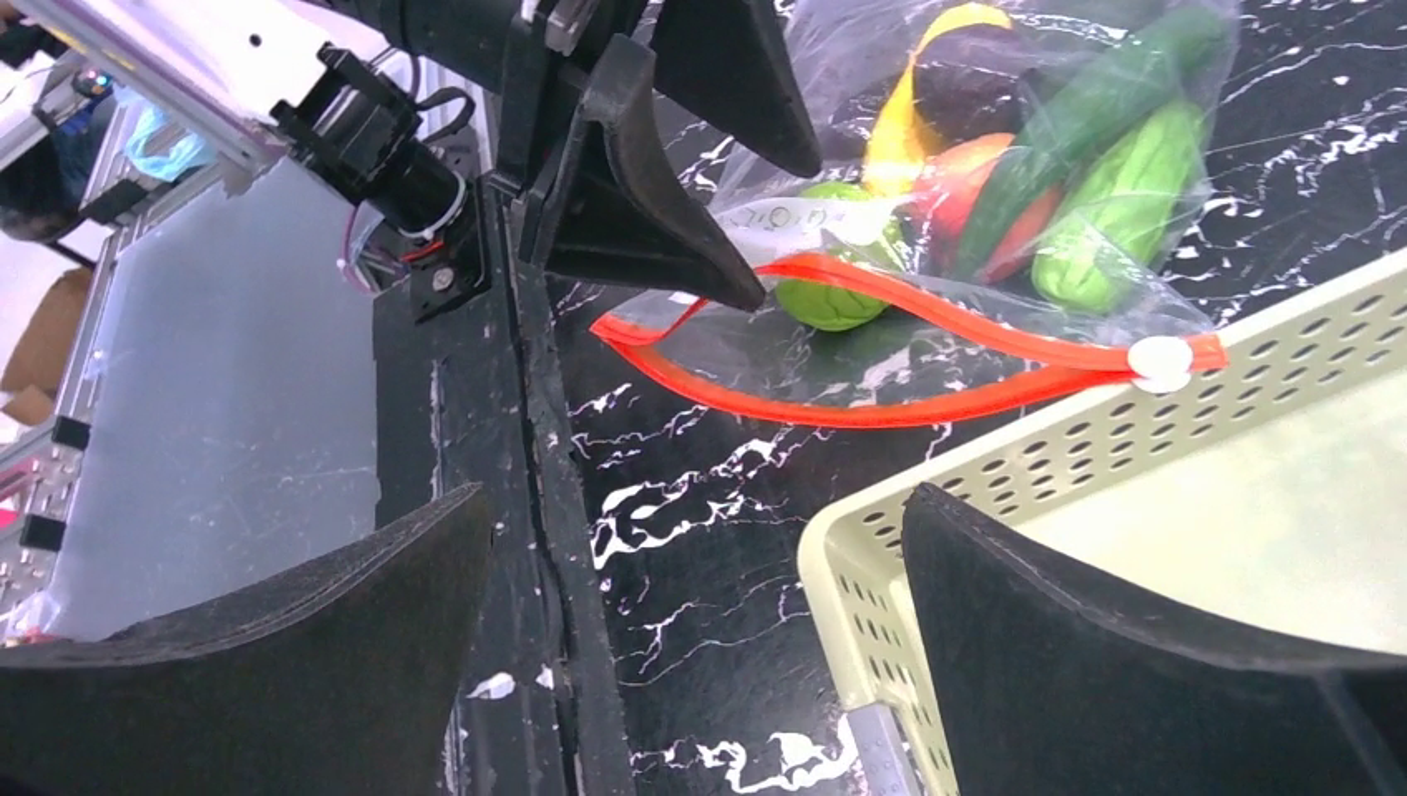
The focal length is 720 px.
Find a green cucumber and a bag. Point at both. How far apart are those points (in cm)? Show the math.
Green cucumber: pixel (1130, 78), depth ≈ 28.1 cm
Bag: pixel (959, 257), depth ≈ 29.4 cm
Difference in the image plane ≈ 9.4 cm
Depth difference = 29.4 - 28.1 = 1.3 cm
Total distance = √(difference in the image plane² + depth difference²) = √(9.4² + 1.3²) = 9.5 cm
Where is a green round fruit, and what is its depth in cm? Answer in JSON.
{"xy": [828, 307], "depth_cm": 35.2}
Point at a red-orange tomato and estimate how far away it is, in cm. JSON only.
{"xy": [954, 174], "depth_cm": 30.2}
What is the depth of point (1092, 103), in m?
0.283
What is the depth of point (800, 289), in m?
0.347
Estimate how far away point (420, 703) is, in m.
0.111
